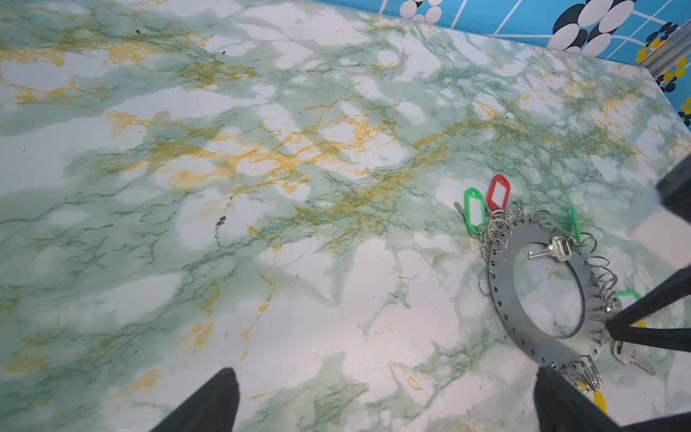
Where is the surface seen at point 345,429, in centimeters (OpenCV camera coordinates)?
(0.2, 12.8, 19.8)

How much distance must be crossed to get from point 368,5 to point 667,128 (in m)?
0.553

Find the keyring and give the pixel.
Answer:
[503,286]

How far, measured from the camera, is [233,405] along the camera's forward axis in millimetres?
99

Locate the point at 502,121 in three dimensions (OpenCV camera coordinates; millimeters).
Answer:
(197, -111, 354)

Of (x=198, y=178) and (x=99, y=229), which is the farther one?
(x=198, y=178)

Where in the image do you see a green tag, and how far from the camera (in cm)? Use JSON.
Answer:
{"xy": [475, 211], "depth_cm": 28.9}

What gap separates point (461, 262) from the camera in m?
0.265

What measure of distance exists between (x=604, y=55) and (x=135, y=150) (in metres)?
0.771

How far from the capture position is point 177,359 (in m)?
0.197

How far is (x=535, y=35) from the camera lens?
47.5cm

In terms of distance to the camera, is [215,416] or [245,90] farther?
[245,90]

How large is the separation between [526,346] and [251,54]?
0.353 meters

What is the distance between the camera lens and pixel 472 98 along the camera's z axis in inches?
14.04

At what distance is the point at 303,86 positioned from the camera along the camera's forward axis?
301 mm

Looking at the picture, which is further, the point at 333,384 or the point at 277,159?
the point at 277,159

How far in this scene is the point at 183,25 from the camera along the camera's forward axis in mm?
296

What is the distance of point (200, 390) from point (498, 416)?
0.747 ft

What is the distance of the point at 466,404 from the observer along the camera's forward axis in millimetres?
218

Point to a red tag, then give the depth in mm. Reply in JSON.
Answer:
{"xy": [497, 192], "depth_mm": 303}
